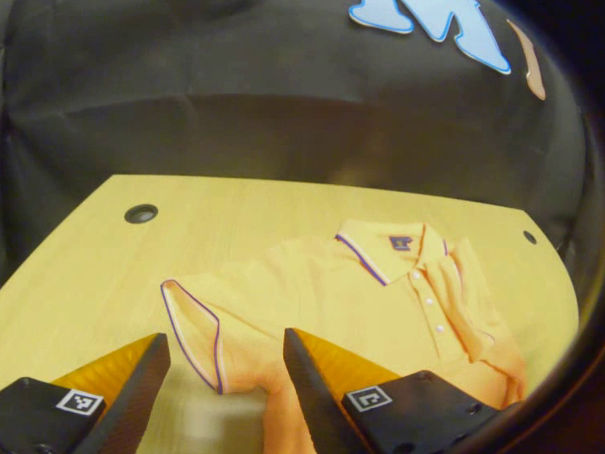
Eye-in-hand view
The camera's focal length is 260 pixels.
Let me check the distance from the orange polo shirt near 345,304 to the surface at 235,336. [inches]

4.8 inches

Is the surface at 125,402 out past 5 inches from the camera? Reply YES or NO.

NO

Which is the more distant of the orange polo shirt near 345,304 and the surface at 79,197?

The surface at 79,197

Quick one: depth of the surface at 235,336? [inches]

8.4 inches

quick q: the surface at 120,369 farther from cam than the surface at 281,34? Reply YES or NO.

NO

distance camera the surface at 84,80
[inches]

11.7 inches

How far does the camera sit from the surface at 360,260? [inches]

12.8 inches

